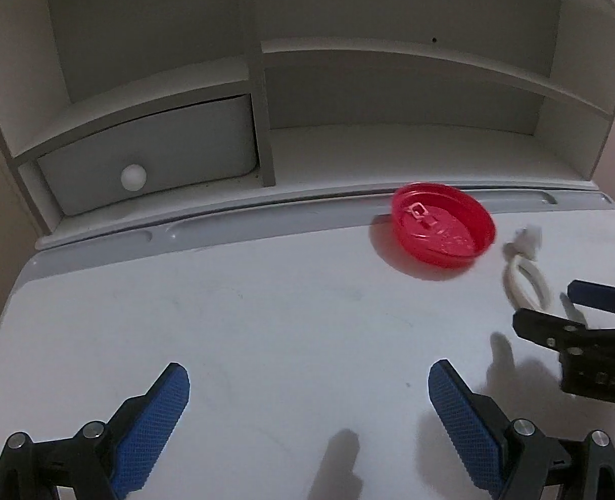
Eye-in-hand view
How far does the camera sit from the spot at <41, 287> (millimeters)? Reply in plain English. The spot at <41, 287> appears at a camera distance of 204 mm.
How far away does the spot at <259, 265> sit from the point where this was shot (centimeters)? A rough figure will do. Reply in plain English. Looking through the camera, the spot at <259, 265> is about 21 cm away.
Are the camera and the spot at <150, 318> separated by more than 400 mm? No
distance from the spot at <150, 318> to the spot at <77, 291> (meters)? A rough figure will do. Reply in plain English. The spot at <150, 318> and the spot at <77, 291> sit about 0.09 m from each other.
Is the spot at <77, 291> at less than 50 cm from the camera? Yes
